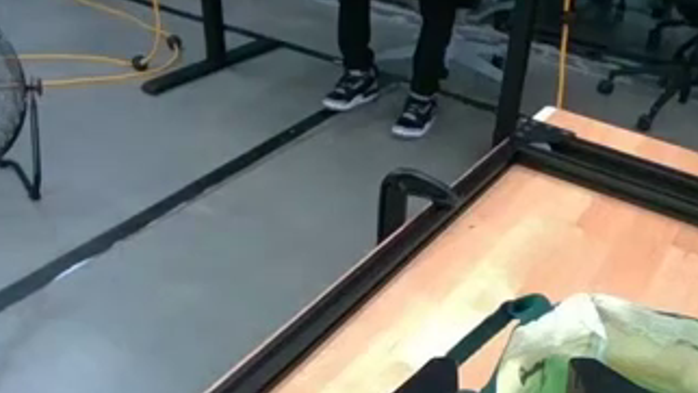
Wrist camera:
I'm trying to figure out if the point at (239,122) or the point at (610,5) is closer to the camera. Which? The point at (239,122) is nearer.
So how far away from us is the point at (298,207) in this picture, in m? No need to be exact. I'd say 2.3 m.
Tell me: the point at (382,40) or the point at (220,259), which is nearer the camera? the point at (220,259)
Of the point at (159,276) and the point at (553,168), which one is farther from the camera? The point at (159,276).
